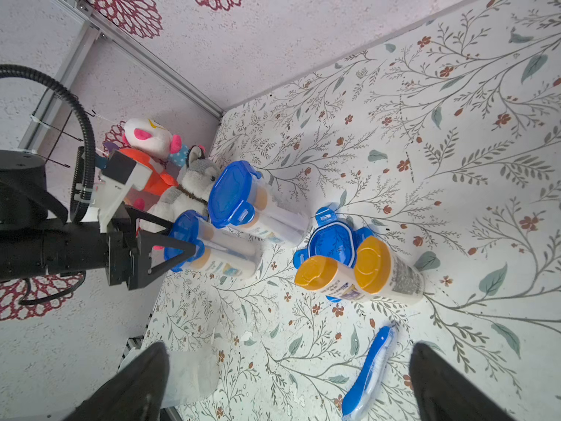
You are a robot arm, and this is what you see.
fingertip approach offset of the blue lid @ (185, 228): 10.4 inches.
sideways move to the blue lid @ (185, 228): 6.3 inches left.
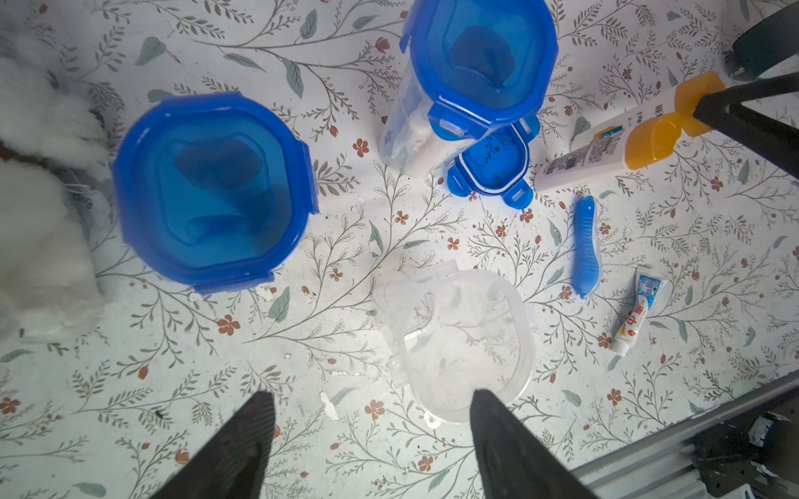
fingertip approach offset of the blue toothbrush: 8.3 inches.
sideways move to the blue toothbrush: 9.0 inches right.
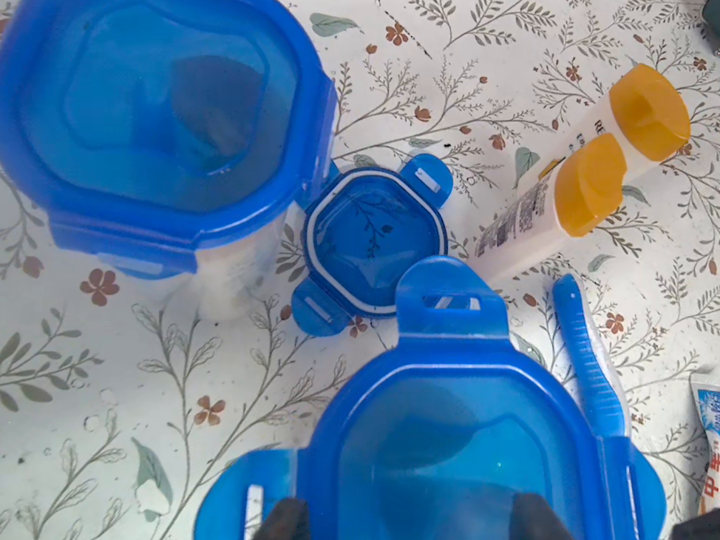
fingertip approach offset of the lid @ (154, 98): 3.2 inches.
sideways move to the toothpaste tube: 7.4 inches right.
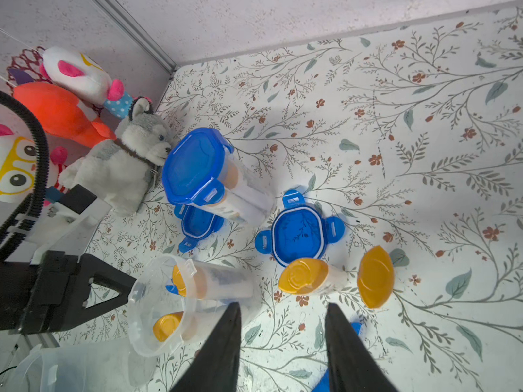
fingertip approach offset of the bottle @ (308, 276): 2.6 inches.
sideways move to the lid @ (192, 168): 3.9 inches left.
